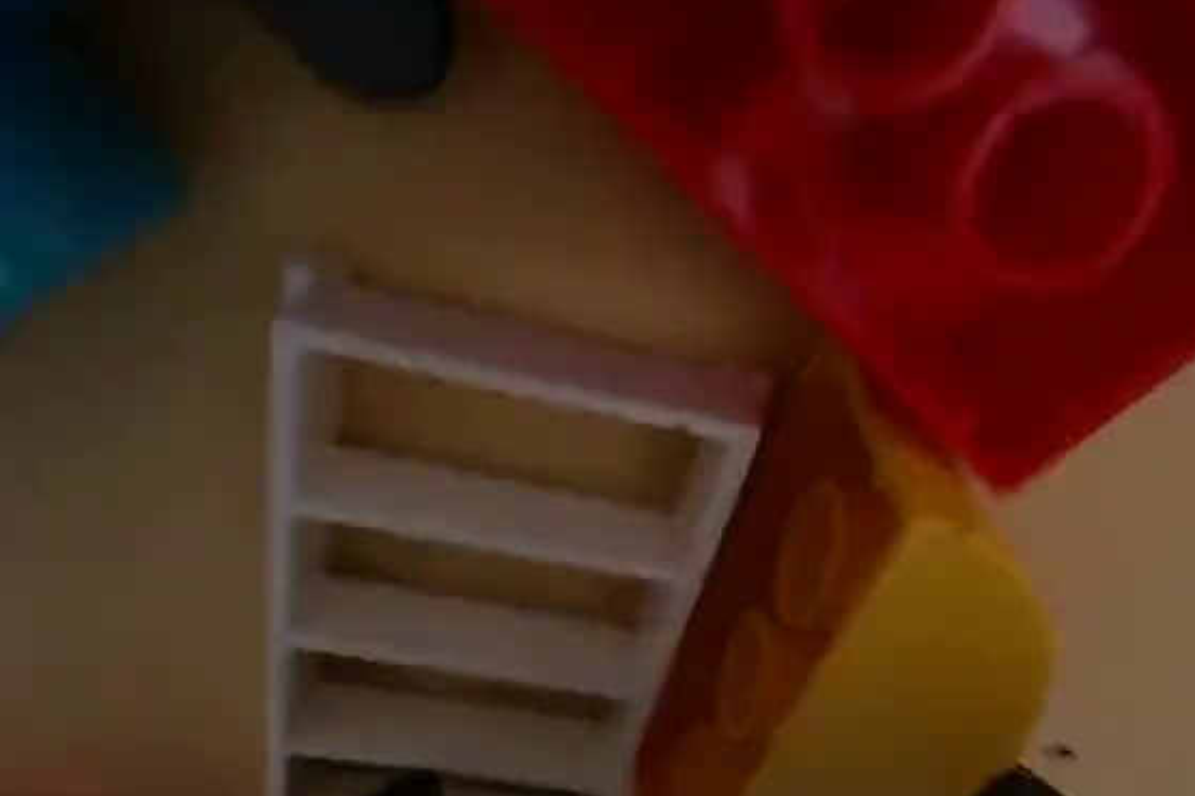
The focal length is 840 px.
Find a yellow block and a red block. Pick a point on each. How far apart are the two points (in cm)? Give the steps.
Yellow block: pixel (849, 738), depth ≈ 6.5 cm
Red block: pixel (967, 171), depth ≈ 5.2 cm
Offset in the image plane ≈ 3.9 cm
Depth offset = 6.5 - 5.2 = 1.3 cm
Distance = √(offset in the image plane² + depth offset²) = √(3.9² + 1.3²) = 4.1 cm
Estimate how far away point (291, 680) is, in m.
0.09
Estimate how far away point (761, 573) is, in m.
0.07
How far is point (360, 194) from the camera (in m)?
0.07
